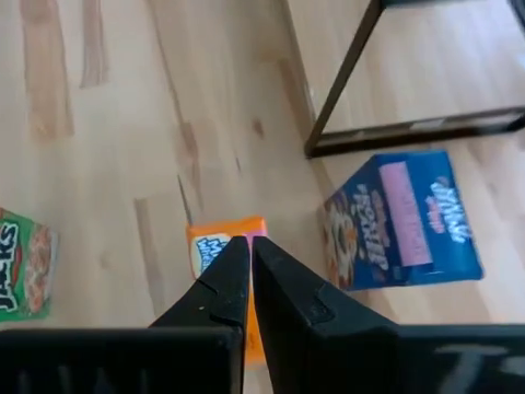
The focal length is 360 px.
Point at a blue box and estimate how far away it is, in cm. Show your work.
Pixel: (399, 223)
Opposite edges: (393, 153), (405, 285)
Size in the image = sqrt((405 - 393)^2 + (285 - 153)^2) = 133 px
True size ≈ 7.0 cm
Depth = focal length * true size / size in the image = 360 * 7.0 / 133 = 18.9 cm
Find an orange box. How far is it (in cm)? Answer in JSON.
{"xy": [205, 247], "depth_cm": 18.5}
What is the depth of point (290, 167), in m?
0.33
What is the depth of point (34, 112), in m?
0.35
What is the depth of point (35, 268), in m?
0.28
